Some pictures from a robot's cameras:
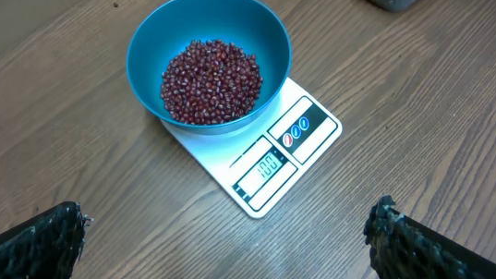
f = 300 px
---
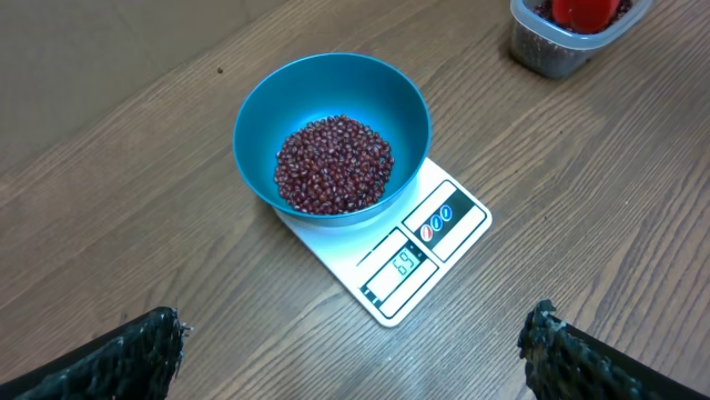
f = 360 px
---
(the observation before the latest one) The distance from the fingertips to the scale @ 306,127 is 271 mm.
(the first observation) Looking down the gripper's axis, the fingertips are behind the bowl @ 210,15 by 305 mm.
